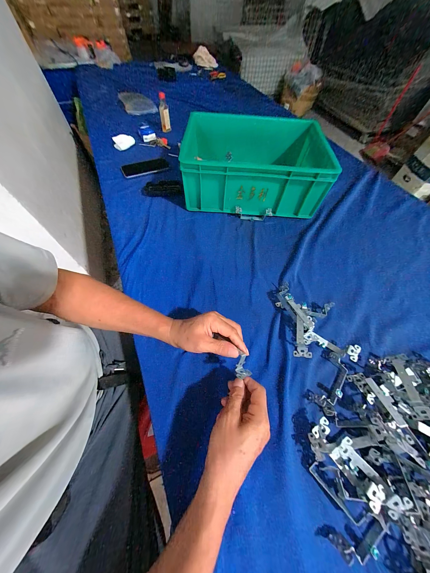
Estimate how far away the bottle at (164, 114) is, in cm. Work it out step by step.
Opposite edges: (161, 91), (166, 132)
Actual size ≈ 16.8 cm
Size in pixels = sqrt((166 - 161)^2 + (132 - 91)^2) = 41 px
Focal length ≈ 190 px
Distance from the camera = focal length * actual size / size in pixels = 190 * 16.8 / 41 = 77.9 cm
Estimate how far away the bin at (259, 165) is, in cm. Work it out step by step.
Opposite edges: (179, 160), (341, 172)
Actual size ≈ 51.1 cm
Size in pixels = sqrt((341 - 179)^2 + (172 - 160)^2) = 162 px
Distance from the camera = focal length * actual size / size in pixels = 190 * 51.1 / 162 = 59.9 cm
